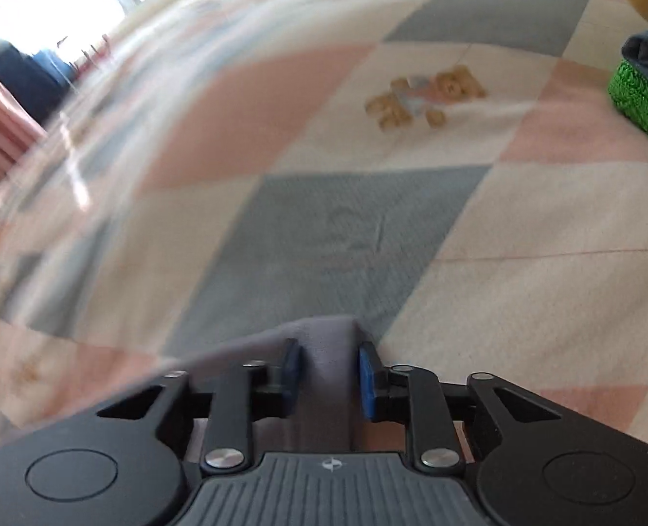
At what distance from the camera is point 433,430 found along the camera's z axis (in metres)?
0.065

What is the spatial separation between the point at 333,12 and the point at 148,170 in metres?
0.228

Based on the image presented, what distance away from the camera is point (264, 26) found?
359 millimetres

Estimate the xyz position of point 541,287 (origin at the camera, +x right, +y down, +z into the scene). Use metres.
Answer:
(0.097, 0.010, 0.142)

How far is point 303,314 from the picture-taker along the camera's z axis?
0.188 m

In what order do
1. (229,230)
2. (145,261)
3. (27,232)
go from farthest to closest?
(27,232)
(145,261)
(229,230)

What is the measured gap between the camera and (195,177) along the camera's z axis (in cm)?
26.0

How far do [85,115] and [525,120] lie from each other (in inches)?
34.95

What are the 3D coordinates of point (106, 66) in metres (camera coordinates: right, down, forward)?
(-1.128, -1.016, 1.435)

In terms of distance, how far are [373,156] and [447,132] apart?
0.161ft

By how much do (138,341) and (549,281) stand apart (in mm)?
266

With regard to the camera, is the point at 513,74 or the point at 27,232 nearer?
the point at 513,74

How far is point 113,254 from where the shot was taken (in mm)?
289

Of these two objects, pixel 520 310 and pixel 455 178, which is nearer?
pixel 520 310

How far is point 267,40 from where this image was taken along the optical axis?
30.1cm

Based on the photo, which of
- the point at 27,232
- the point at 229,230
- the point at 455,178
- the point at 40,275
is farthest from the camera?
the point at 27,232

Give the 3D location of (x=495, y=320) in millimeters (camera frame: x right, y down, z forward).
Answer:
(75, 25, 145)

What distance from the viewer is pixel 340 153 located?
0.225 m

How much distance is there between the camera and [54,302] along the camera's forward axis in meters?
0.330

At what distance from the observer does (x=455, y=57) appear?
0.227m

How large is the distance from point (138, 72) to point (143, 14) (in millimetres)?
1618

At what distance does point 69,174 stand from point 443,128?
2.079 feet

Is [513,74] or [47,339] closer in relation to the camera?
[513,74]
